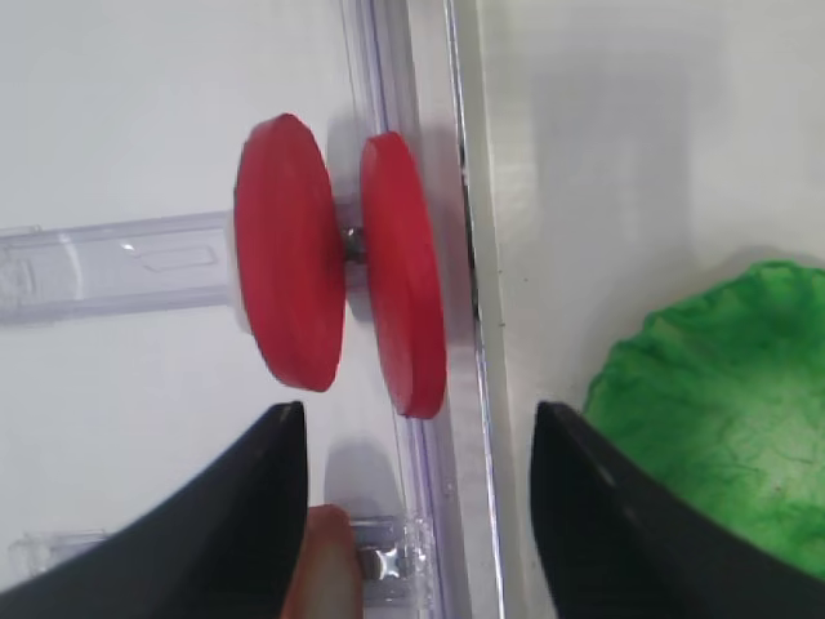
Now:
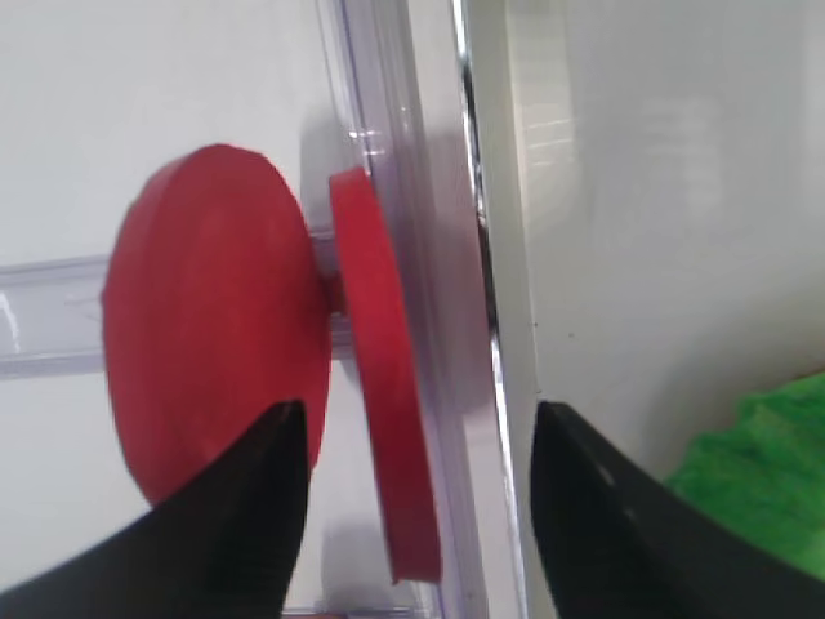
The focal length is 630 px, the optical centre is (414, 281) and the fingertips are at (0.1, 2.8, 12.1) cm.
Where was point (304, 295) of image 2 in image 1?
[329, 247]
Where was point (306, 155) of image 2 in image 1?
[331, 144]
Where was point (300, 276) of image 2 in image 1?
[328, 232]
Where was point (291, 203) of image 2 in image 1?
[325, 174]
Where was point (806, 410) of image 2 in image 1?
[691, 321]
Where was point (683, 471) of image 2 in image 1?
[606, 368]
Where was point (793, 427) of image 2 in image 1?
[682, 336]
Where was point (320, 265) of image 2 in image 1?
[339, 226]
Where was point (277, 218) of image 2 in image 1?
[317, 182]
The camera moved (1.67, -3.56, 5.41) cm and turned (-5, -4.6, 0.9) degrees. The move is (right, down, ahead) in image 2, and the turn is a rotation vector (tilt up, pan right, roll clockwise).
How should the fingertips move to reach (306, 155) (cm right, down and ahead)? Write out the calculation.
In image 1: (331, 144)
Lens distortion: small
Without the rotation = (331, 144) rotated by (5, 4.6, -0.9) degrees = (378, 87)
Shift in x = 378 - 306 = 72 px
Pixels from centre = 378 - 414 = -36 px
Depth = (focal length * move right - pixels from centre * move ahead) / shift = (630 * 1.67 - (-36) * 5.41) / 72 = (1052.1 - (-194.76)) / 72 = 1246.86 / 72 = 17.3 cm
Right of the camera = (x - centre x) * depth / focal length = (306 - 414) * 17.3 / 630 = -3.0 cm
Down from the camera = (y - centre y) * depth / focal length = (155 - 281) * 17.3 / 630 = -3.5 cm
Offset = (right, down, depth) - fingertips = (-3.0, -3.5, 17.3) - (0.1, 2.8, 12.1) = (-3.1, -6.3, 5.2) cm
Between the fingers? no
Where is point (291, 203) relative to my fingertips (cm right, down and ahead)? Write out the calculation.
In image 1: (325, 174)
Lens distortion: small
Without the rotation = (325, 174) rotated by (5, 4.6, -0.9) degrees = (373, 119)
Shift in y = 119 - 203 = -84 px
Pixels from centre = 119 - 281 = -162 px
Depth = (focal length * move down - pixels from centre * move ahead) / shift = (630 * (-3.56) - (-162) * 5.41) / (-84) = (-2242.8 - (-876.42)) / (-84) = -1366.38 / (-84) = 16.3 cm
Right of the camera = (x - centre x) * depth / focal length = (291 - 414) * 16.3 / 630 = -3.2 cm
Down from the camera = (y - centre y) * depth / focal length = (203 - 281) * 16.3 / 630 = -2.0 cm
Offset = (right, down, depth) - fingertips = (-3.2, -2.0, 16.3) - (0.1, 2.8, 12.1) = (-3.3, -4.8, 4.2) cm
Between the fingers? no
